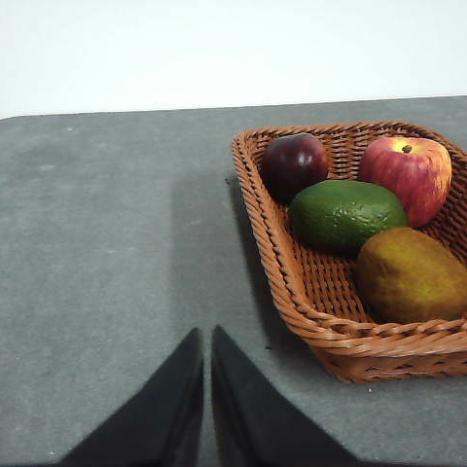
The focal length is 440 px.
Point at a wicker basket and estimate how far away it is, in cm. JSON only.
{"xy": [341, 326], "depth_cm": 20.8}
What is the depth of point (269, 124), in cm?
63.6
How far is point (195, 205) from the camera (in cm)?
43.3
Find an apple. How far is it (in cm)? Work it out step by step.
Position in the image: (409, 165)
Edge pixels: (375, 139), (444, 202)
Size in pixels = √((444 - 375)² + (202 - 139)²) = 93 px
Real size ≈ 7.2 cm
Distance from the camera = focal length × real size / size in pixels = 440 × 7.2 / 93 = 34.1 cm
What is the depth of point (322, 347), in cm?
20.9
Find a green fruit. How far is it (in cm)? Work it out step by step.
Position in the image: (335, 214)
Edge pixels: (299, 237), (388, 190)
Size in pixels = √((388 - 299)² + (237 - 190)²) = 101 px
Real size ≈ 7.2 cm
Distance from the camera = focal length × real size / size in pixels = 440 × 7.2 / 101 = 31.4 cm
